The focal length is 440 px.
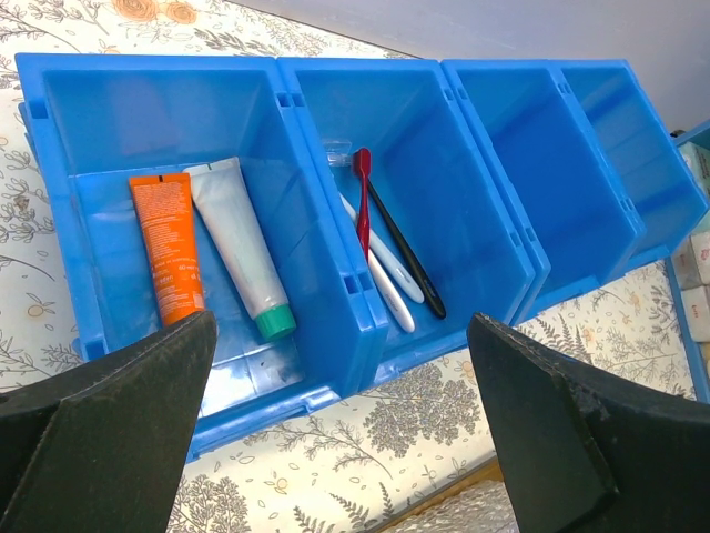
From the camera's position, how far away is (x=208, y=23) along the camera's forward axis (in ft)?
1.411

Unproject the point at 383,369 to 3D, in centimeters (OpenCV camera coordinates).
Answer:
(2.7, 7.2, 32.0)

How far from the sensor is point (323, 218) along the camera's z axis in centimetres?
27.6

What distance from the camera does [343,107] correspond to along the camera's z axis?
14.28 inches

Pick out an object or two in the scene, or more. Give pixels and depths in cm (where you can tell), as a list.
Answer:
- teal-capped tube (241,245): 34.0 cm
- white toothbrush (377,268)
- orange tube (169,245): 31.6 cm

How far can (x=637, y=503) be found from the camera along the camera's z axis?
0.066m

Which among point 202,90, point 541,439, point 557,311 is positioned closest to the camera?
point 541,439

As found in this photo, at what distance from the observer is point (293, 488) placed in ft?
1.054

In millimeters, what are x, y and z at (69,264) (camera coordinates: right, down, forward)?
(-135, -3, 210)

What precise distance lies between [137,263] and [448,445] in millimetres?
301

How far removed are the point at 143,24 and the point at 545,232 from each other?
46.2 centimetres

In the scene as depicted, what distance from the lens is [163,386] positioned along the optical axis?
10.8 cm

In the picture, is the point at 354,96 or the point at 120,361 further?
the point at 354,96

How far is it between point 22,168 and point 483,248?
0.363m

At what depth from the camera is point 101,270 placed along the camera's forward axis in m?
0.314

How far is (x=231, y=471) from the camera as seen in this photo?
308mm

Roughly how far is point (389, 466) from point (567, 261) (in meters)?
0.293

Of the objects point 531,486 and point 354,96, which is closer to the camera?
point 531,486
